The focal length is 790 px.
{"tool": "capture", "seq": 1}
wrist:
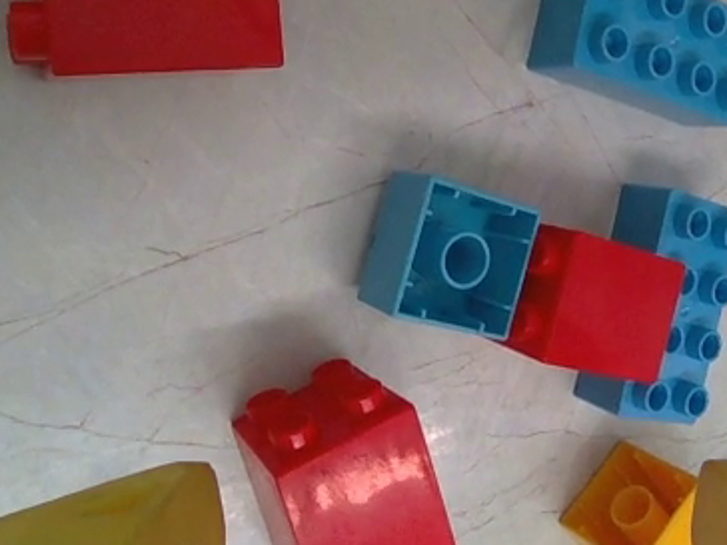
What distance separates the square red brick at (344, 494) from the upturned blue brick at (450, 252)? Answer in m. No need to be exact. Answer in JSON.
{"result_m": 0.06}

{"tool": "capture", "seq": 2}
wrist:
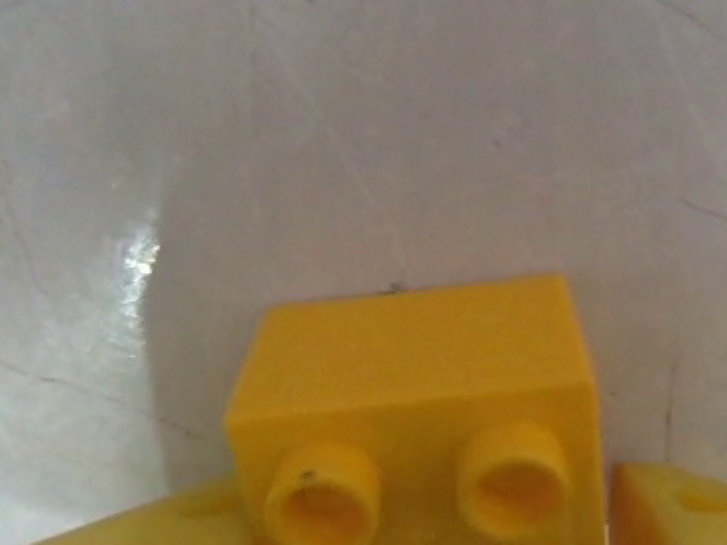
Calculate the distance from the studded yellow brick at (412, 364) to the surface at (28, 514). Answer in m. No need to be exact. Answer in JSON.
{"result_m": 0.06}

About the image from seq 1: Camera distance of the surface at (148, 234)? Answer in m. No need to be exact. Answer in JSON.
{"result_m": 0.17}

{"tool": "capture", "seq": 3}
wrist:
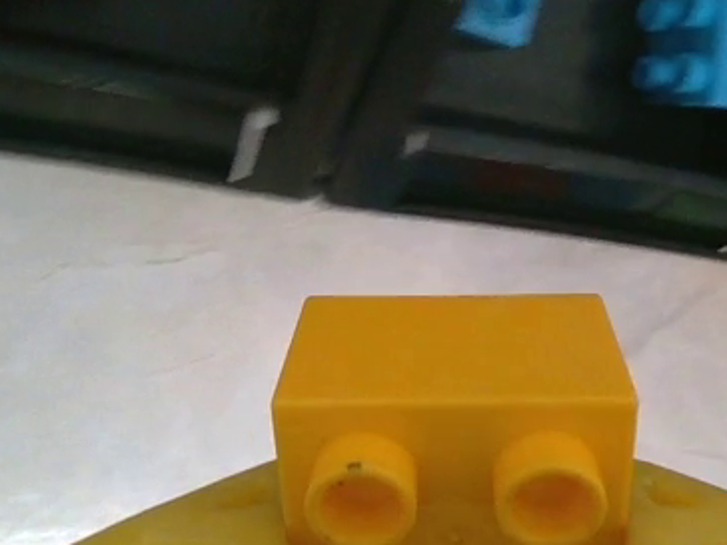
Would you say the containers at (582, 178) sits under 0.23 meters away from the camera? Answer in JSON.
{"result": true}

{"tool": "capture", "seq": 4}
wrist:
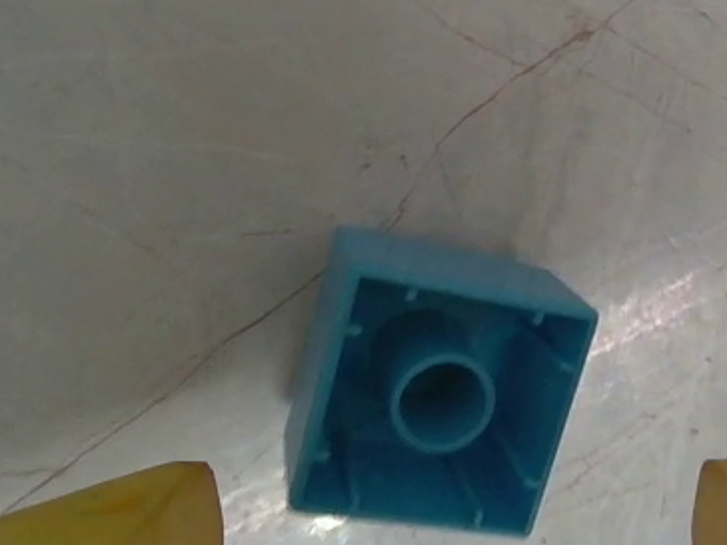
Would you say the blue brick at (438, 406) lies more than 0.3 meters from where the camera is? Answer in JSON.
{"result": false}

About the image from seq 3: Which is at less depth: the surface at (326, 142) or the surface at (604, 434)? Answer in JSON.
{"result": "surface at (604, 434)"}

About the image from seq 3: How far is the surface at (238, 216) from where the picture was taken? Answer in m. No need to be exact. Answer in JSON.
{"result_m": 0.19}

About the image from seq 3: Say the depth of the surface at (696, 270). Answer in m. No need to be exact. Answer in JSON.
{"result_m": 0.23}

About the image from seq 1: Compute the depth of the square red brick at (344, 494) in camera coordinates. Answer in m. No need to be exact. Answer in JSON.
{"result_m": 0.16}

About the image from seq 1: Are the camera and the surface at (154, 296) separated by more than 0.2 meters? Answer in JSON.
{"result": false}

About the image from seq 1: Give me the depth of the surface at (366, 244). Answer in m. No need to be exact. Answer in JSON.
{"result_m": 0.19}

